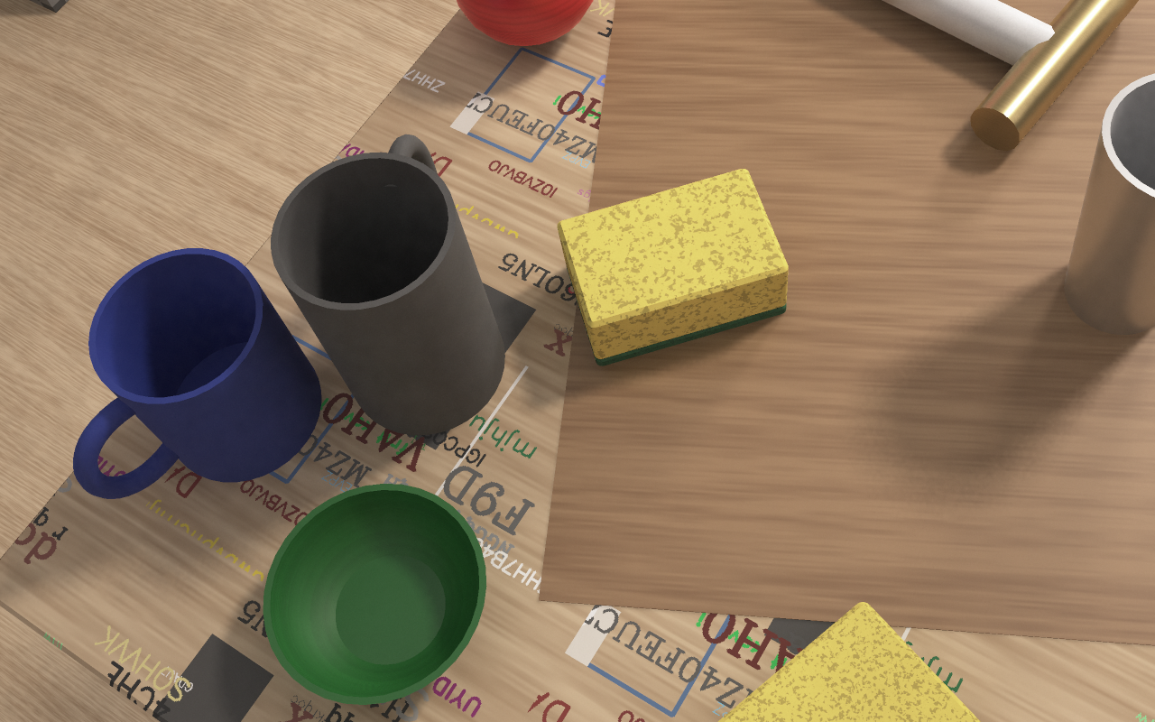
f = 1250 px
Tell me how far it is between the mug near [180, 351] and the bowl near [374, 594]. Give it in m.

approx 0.155 metres

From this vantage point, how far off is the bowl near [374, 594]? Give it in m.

It's roughly 0.543 metres from the lens.

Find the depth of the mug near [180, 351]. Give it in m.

About 0.595 metres from the camera.

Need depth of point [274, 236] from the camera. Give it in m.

Somewhere near 0.502 metres.

